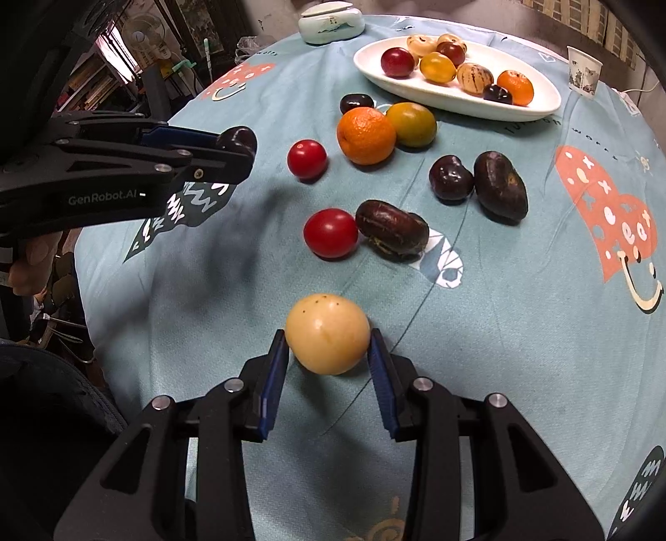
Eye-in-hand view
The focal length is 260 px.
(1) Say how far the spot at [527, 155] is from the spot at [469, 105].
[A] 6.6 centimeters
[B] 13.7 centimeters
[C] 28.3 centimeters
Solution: [A]
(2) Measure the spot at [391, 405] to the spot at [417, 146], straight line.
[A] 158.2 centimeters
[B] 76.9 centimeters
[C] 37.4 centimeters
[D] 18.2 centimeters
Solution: [D]
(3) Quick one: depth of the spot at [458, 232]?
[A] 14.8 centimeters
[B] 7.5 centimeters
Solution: [A]
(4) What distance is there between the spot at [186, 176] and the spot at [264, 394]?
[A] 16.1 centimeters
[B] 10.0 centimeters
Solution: [B]
